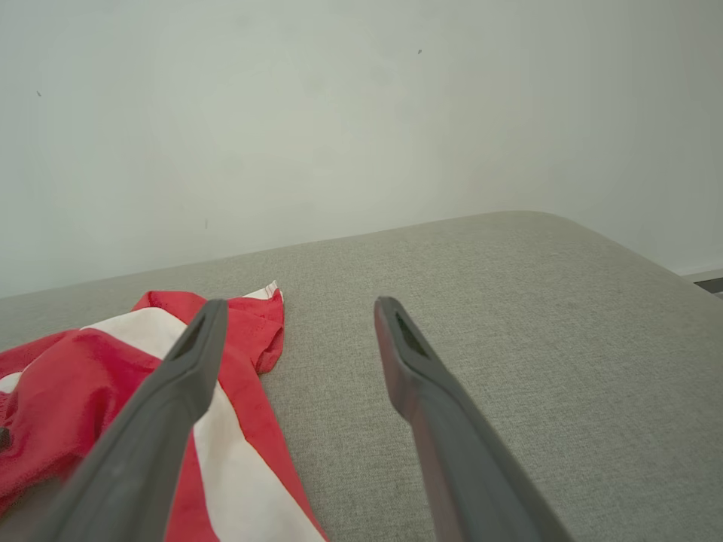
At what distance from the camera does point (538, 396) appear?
22.9 cm
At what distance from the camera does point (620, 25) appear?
61.6 cm
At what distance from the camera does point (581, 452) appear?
19.7 cm
